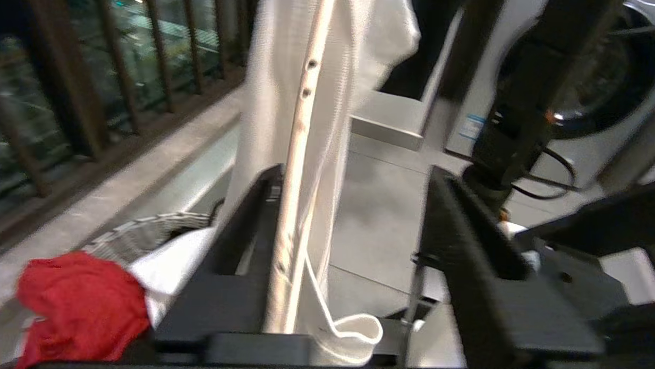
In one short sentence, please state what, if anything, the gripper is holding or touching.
It is unclear whether the gripper is touching anything, although a light-coloured pole and pale fabric appear between its jaws.

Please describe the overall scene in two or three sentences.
The photo shows a tiled area, possibly a balcony or laundry space, beside a dark barred railing. Pale fabric hangs near a light-coloured pole in the centre, and a woven basket with red and white cloth is at the lower left. A front-loading washing machine stands at the upper right, and black gripper parts occupy the foreground.

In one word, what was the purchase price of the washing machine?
Unknown.

Please determine how far apart the crumpled red cloth at pixel (80, 307) and the surface at (125, 72) are.
52.6 cm

Camera distance of the spot at pixel (389, 118)?
155.6 cm

